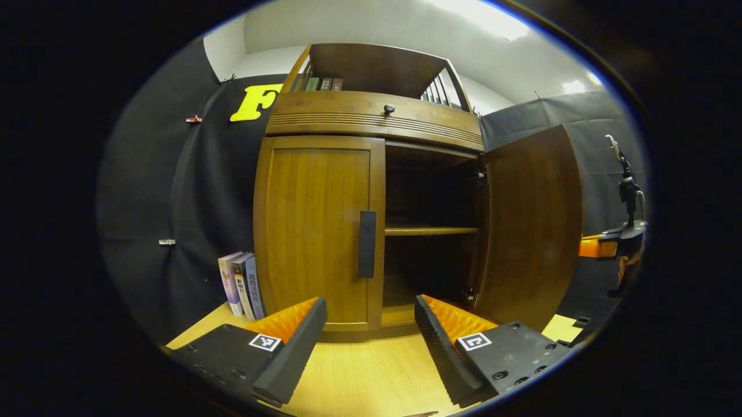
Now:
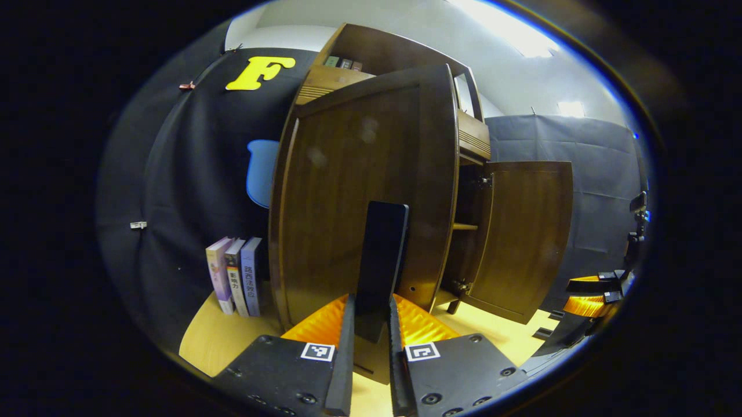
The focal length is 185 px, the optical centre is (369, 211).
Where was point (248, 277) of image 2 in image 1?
[252, 284]
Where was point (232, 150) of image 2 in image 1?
[242, 175]
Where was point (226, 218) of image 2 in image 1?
[245, 236]
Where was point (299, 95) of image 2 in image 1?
[268, 124]
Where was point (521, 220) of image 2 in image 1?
[527, 215]
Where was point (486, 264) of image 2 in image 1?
[491, 271]
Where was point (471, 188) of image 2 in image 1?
[470, 187]
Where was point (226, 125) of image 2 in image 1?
[236, 154]
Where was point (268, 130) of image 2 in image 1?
hidden
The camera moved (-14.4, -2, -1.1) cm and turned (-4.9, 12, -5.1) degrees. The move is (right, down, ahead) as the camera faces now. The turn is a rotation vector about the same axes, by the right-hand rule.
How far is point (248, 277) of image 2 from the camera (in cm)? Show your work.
Same point in image 1: (252, 284)
Lens distortion: too large to triangulate
Depth: about 39.6 cm
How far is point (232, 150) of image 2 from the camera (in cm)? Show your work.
Same point in image 1: (242, 175)
Lens distortion: too large to triangulate
Depth: about 57.0 cm
